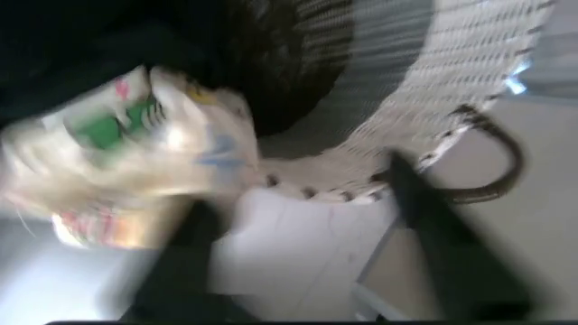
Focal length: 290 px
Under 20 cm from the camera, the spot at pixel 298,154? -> nope
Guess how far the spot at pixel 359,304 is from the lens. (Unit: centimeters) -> 97.6 cm or so.
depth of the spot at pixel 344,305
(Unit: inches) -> The camera is 37.1 in from the spot at pixel 344,305.
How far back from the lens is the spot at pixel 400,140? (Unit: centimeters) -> It's about 32.4 cm away.
